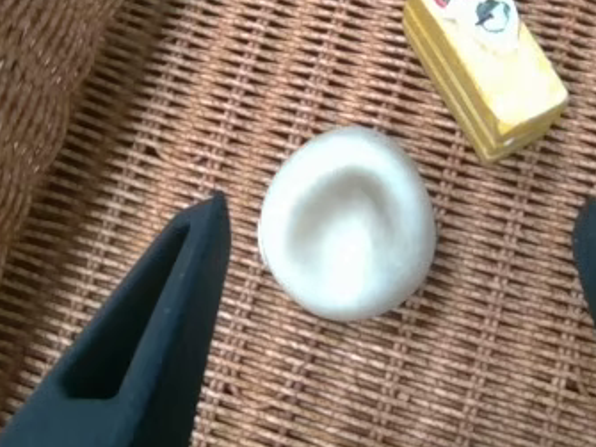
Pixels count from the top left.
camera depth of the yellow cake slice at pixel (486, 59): 18.2 centimetres
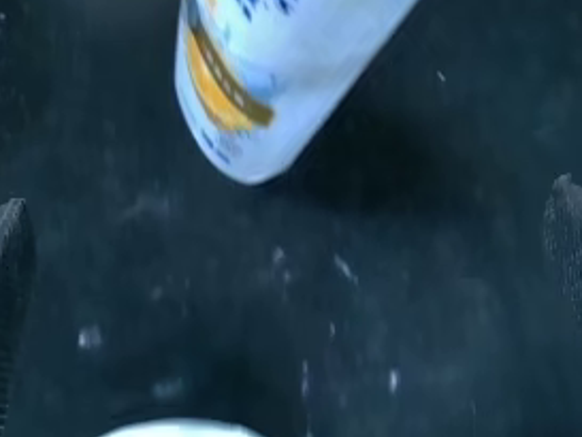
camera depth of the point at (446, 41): 26.9 centimetres
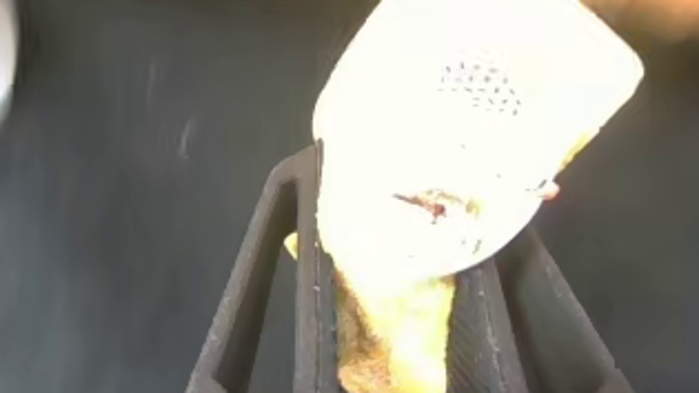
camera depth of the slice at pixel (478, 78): 8.2 centimetres
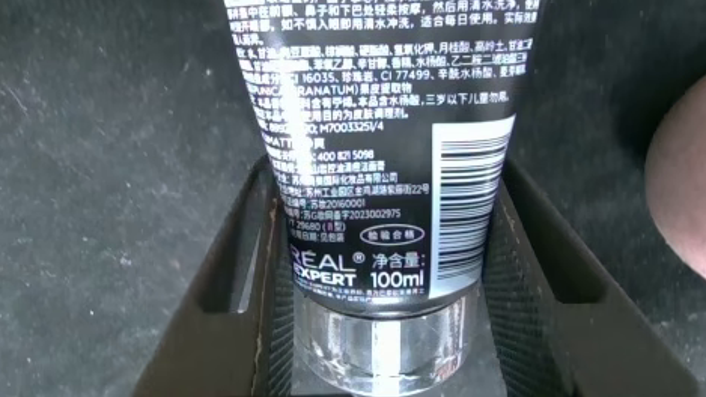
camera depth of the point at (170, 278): 15.8 centimetres
